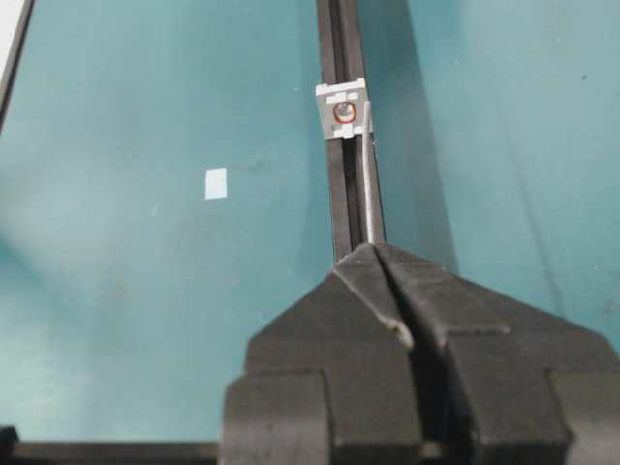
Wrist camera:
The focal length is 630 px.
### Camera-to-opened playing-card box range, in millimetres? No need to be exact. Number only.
Opened playing-card box not found.

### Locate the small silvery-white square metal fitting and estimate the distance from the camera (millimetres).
(344, 110), 246 mm

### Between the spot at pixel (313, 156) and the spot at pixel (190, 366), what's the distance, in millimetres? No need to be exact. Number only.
115

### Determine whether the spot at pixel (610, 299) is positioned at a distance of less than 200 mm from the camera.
Nope.

